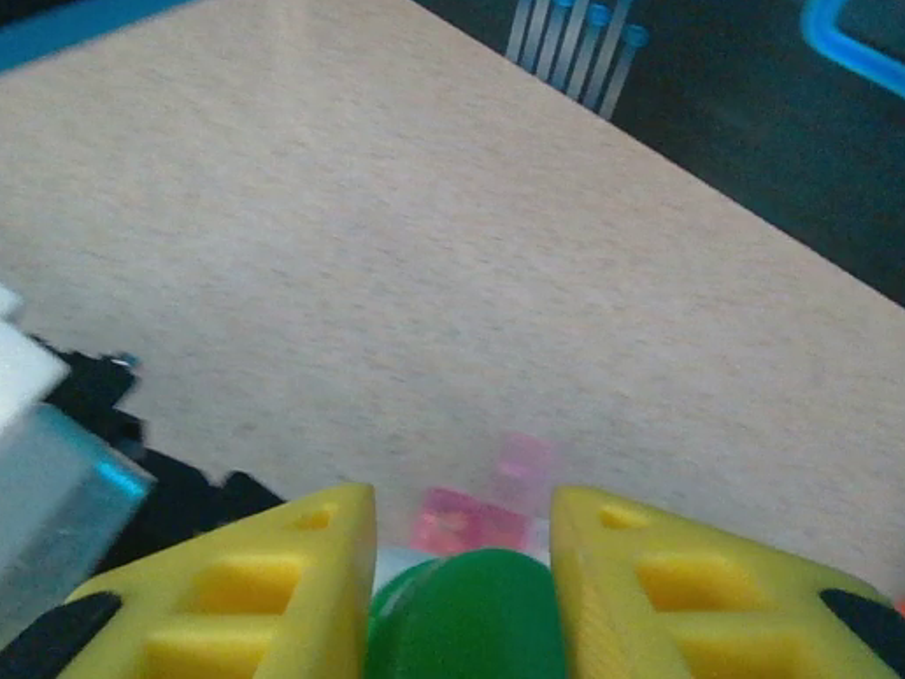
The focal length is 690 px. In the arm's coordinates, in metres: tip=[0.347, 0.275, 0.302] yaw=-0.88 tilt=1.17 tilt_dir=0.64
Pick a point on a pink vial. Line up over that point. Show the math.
Pink vial: pixel (470, 514)
Spot straight below the gripper: below the picture
Error right in the picture ≈ 0.041 m
Error up in the picture ≈ 0.103 m
Picture right, in the arm's axes = (cos(yaw), sin(yaw)) = (cos(-0.88), sin(-0.88)) = (0.637, -0.771)
Picture up, in the arm's axes = (-sin(yaw), cos(yaw)) = (0.771, 0.637)
Move = error right × picture right + error up × picture up = 0.041 × (0.637, -0.771) + 0.103 × (0.771, 0.637) = (0.106, 0.034) m
New position = tip + move = (0.347, 0.275) + (0.106, 0.034) = (0.453, 0.309) m
Distance to move = √(0.106² + 0.034²) = 0.111 m
Lined up to begin with (within 0.02 m)? 0.111 ≥ 0.02, so no
